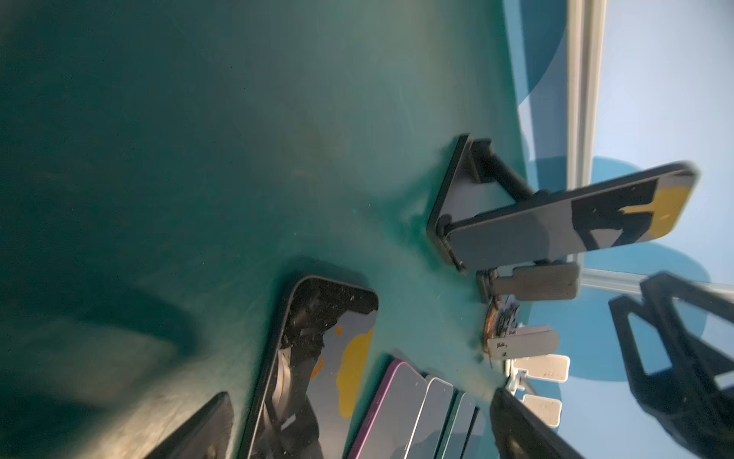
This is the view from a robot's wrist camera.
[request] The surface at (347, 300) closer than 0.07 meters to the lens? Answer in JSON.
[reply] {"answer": false}
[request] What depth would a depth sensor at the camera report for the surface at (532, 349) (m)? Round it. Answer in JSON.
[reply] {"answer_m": 0.39}
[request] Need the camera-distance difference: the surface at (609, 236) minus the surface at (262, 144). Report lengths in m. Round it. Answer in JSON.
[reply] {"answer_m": 0.07}
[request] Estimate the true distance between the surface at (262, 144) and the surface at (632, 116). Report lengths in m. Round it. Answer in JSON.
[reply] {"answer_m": 0.48}
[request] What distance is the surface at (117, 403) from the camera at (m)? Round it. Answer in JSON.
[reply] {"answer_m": 0.09}
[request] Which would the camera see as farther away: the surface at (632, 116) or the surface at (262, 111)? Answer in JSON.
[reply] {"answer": "surface at (632, 116)"}
